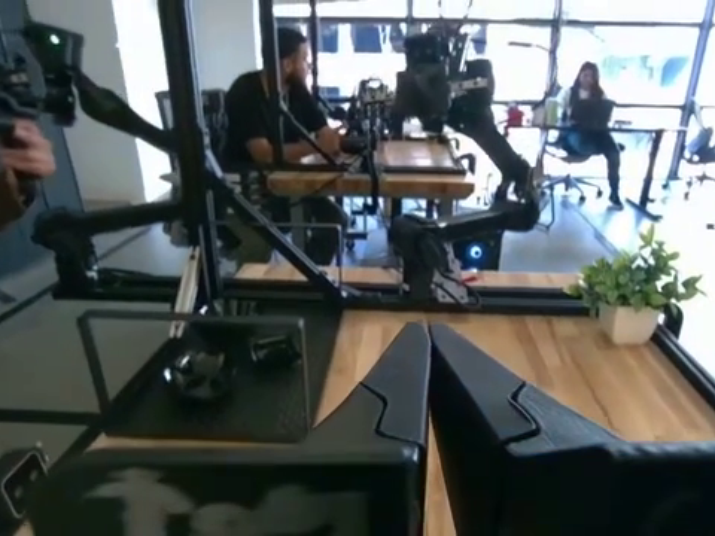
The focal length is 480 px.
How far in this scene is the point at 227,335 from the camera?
75.0 centimetres

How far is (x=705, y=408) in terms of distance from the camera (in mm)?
567

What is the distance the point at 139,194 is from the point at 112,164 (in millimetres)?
271

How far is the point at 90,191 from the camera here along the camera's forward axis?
3.708 m

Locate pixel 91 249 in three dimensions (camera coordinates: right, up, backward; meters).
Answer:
(-0.457, 0.032, -0.865)

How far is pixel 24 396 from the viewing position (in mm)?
1995

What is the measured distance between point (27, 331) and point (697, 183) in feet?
17.374

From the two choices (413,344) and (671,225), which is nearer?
(413,344)

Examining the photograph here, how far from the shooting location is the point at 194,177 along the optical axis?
0.764 meters

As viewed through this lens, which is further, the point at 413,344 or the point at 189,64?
the point at 189,64

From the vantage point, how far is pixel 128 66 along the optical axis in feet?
10.778

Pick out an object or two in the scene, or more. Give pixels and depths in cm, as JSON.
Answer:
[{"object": "tray", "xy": [233, 411], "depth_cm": 58.9}]

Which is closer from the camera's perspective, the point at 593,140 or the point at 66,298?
the point at 66,298

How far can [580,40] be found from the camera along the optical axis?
407.6cm

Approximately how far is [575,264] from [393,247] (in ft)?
9.293

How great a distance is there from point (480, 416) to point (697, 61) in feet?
17.234

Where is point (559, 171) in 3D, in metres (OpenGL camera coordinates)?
(1.972, 0.938, -4.594)

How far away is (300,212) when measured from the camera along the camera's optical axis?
1940 millimetres
